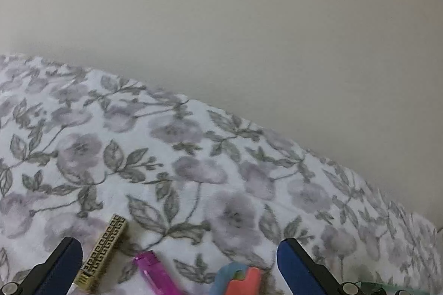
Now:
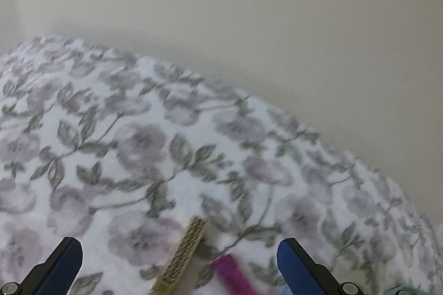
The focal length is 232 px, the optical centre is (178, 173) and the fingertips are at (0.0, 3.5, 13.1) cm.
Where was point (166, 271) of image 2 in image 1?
[86, 265]
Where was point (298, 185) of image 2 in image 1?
[233, 182]
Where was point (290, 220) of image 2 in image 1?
[221, 217]
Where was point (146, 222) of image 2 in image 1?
[76, 222]
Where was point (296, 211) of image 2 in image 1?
[228, 208]
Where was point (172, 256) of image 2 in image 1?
[92, 252]
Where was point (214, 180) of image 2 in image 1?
[142, 181]
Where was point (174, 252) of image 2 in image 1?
[94, 249]
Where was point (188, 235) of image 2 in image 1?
[106, 233]
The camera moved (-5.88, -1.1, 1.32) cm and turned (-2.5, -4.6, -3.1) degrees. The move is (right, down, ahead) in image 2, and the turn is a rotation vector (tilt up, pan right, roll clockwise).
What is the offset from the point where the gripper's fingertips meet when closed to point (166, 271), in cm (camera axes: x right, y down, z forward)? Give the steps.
Match in image 1: (86, 265)
Lens distortion: too large to triangulate
Estimated depth ≈ 17.2 cm
Right of the camera ≈ -0.9 cm
Down from the camera ≈ 7.7 cm
From the fingertips = (right, down, depth) - fingertips = (-0.9, 7.7, 17.2) - (0.0, 3.5, 13.1) = (-0.9, 4.2, 4.1) cm
Is that point where the fingertips would close? no
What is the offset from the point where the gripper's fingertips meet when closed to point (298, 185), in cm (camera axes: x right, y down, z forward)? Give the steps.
Match in image 1: (233, 182)
Lens distortion: too large to triangulate
Estimated depth ≈ 25.8 cm
Right of the camera ≈ 14.8 cm
Down from the camera ≈ 1.5 cm
From the fingertips = (right, down, depth) - fingertips = (14.8, 1.5, 25.8) - (0.0, 3.5, 13.1) = (14.8, -2.0, 12.7) cm
Is that point where the fingertips would close? no
